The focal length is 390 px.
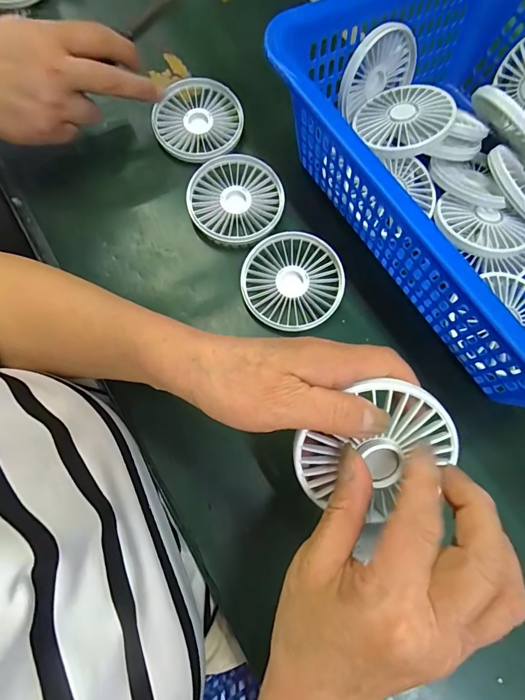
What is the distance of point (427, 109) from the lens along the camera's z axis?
34.6cm

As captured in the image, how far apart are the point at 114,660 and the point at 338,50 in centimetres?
45.1

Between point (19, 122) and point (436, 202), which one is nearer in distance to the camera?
point (19, 122)

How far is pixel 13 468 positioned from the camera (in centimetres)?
17.6

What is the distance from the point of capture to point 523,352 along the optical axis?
9.11 inches

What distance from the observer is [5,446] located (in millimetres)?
179

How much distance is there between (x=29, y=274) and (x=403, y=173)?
33.2 centimetres

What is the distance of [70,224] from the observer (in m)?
0.369

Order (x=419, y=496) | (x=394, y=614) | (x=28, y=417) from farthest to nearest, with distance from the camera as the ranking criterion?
1. (x=28, y=417)
2. (x=419, y=496)
3. (x=394, y=614)

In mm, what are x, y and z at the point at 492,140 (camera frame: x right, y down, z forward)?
(220, -201, 373)

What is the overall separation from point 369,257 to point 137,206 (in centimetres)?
22.6

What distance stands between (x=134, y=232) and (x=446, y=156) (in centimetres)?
29.7

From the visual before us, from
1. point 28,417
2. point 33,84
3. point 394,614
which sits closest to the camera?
point 394,614

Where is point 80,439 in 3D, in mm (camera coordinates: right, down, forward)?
(-101, 50, 216)

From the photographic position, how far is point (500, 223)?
0.350 metres

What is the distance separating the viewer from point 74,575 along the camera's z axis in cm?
17.5

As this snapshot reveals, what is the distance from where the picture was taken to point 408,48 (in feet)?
1.195

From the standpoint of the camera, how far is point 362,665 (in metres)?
0.158

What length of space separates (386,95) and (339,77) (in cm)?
5.6

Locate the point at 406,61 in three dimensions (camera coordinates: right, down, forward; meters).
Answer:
(0.138, -0.278, 0.374)

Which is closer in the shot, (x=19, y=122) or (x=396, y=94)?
(x=19, y=122)

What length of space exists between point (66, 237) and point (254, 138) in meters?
0.219

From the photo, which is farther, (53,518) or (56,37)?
(56,37)
